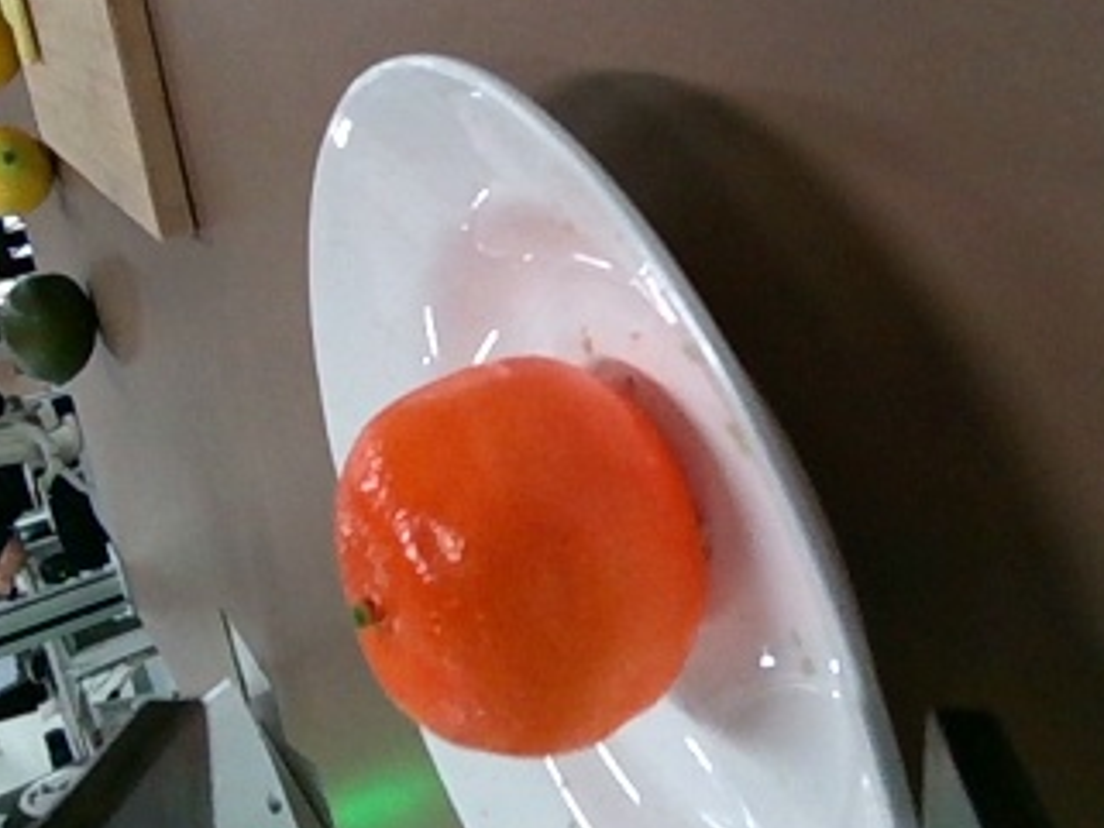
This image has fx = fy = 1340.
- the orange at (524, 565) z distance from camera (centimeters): 22.1
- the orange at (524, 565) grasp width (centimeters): 6.3
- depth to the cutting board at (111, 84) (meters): 0.592
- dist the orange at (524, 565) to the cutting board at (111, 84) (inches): 17.8
